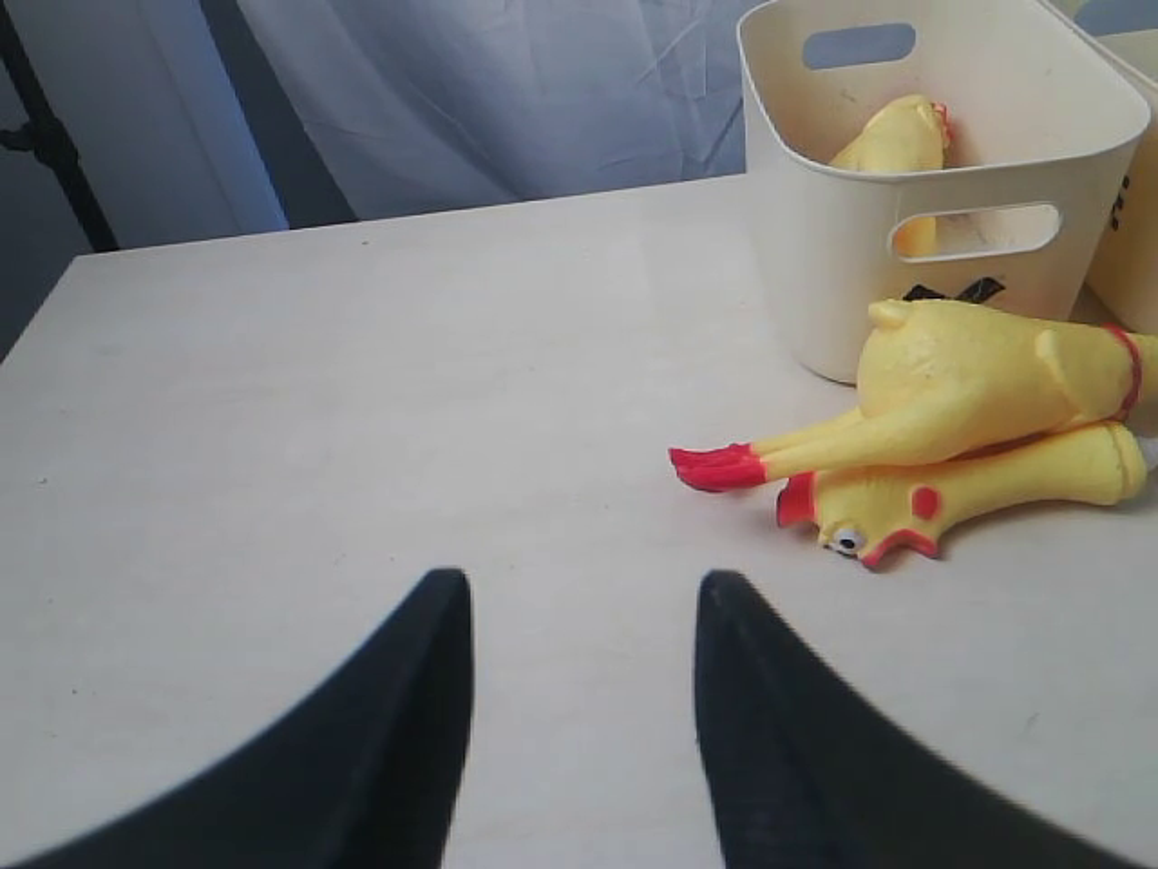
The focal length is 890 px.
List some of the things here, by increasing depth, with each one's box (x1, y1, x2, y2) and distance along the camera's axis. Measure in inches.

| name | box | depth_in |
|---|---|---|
| yellow rubber chicken | [669, 299, 1158, 492] | 16.2 |
| yellow rubber chicken | [776, 422, 1158, 568] | 16.6 |
| beige plastic bin | [1082, 29, 1158, 333] | 20.3 |
| beige plastic bin | [738, 0, 1151, 382] | 20.5 |
| yellow rubber chicken | [831, 94, 952, 257] | 22.1 |

